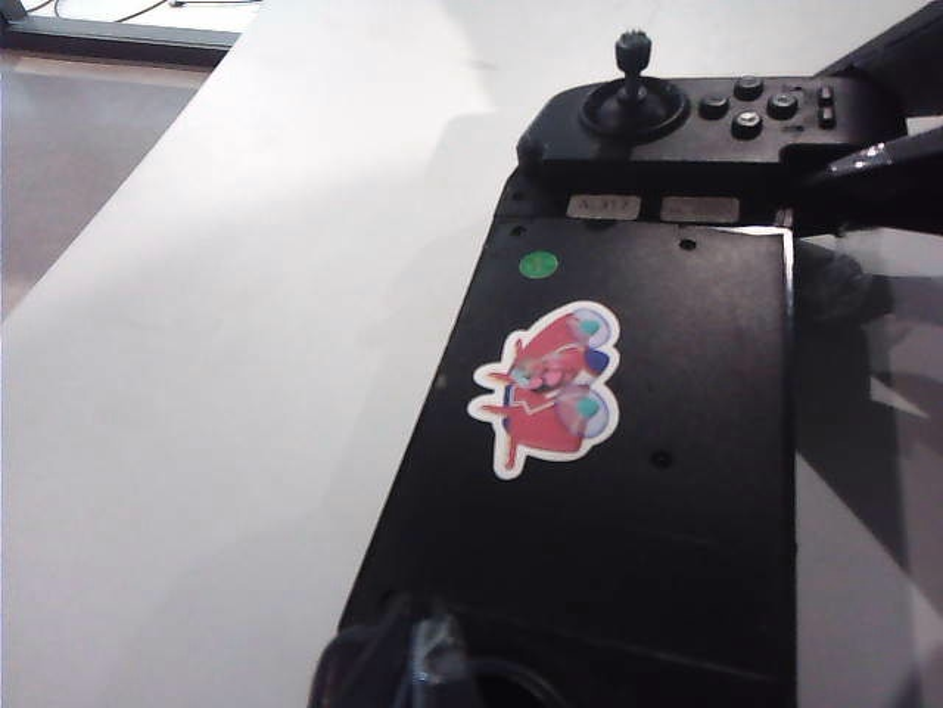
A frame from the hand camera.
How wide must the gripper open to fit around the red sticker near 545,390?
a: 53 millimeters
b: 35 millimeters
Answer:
b
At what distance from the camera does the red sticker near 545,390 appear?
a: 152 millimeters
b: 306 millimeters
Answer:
a
